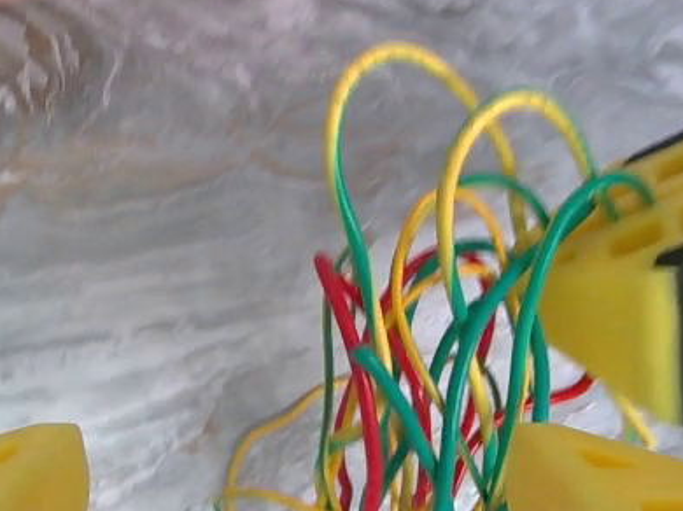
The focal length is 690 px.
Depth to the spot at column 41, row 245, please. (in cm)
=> 18.3 centimeters
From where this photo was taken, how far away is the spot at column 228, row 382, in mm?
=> 205 millimeters
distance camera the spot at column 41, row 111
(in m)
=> 0.189 meters
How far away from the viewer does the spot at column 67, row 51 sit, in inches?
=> 7.7 inches
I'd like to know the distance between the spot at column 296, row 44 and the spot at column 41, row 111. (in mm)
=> 95 millimeters
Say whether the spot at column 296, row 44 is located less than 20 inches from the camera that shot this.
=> yes
